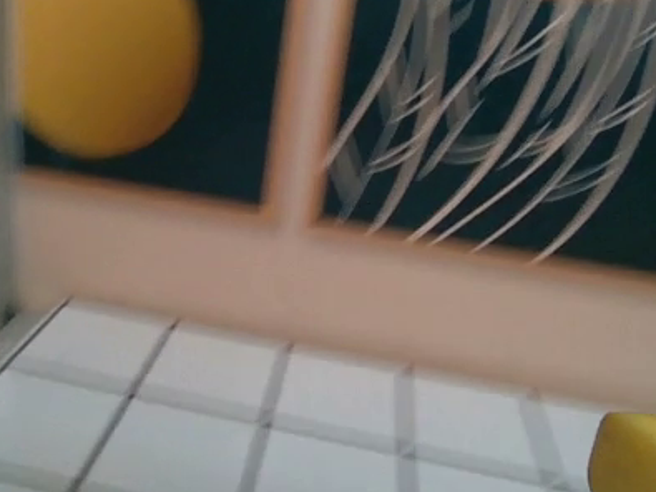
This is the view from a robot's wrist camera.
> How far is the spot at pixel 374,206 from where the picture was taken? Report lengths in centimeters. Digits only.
52.3
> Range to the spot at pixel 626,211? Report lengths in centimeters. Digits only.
51.0
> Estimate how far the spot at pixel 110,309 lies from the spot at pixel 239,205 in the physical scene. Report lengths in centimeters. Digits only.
15.5
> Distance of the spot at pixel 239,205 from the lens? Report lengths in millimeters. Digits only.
530
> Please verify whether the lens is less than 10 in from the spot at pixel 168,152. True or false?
False
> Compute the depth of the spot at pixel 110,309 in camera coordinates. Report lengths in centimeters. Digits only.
56.9
